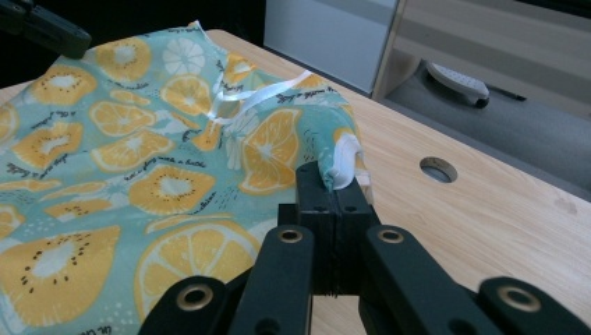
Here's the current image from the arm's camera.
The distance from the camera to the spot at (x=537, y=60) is 111.8 centimetres.
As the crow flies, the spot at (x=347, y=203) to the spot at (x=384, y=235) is 1.6 centimetres.
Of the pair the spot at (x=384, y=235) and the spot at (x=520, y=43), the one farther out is the spot at (x=520, y=43).
